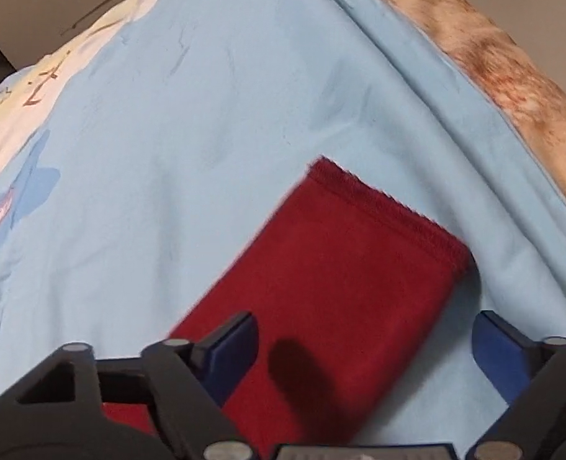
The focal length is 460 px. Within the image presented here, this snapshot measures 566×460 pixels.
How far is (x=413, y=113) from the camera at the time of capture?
0.172 meters

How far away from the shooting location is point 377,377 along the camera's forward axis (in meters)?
0.131

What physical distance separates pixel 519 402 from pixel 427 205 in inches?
3.84

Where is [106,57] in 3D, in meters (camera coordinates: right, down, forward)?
(-0.272, -0.249, 0.622)

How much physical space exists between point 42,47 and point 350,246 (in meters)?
2.805

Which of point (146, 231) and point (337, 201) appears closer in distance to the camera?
point (337, 201)

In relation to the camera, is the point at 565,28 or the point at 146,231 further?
the point at 565,28

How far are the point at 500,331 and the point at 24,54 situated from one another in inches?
116.14

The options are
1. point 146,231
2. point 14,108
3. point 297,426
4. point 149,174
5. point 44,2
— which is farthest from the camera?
point 44,2

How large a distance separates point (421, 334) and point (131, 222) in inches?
8.00

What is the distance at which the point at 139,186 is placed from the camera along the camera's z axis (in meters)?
0.297

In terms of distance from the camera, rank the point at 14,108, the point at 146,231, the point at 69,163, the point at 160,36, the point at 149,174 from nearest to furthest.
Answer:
the point at 146,231
the point at 149,174
the point at 69,163
the point at 160,36
the point at 14,108

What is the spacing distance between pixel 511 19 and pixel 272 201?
1430 millimetres

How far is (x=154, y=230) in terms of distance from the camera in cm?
25.9

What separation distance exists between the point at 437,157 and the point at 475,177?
17 mm

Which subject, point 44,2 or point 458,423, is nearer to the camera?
point 458,423

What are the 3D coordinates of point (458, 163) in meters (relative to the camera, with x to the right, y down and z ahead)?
(0.060, -0.023, 0.149)

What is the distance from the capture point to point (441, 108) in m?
0.171

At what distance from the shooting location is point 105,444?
6.0cm

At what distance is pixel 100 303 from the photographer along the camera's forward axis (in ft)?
0.819

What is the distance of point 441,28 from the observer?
20.4cm

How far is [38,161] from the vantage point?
1.650ft

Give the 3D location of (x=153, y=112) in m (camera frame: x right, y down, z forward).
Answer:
(-0.106, -0.093, 0.355)
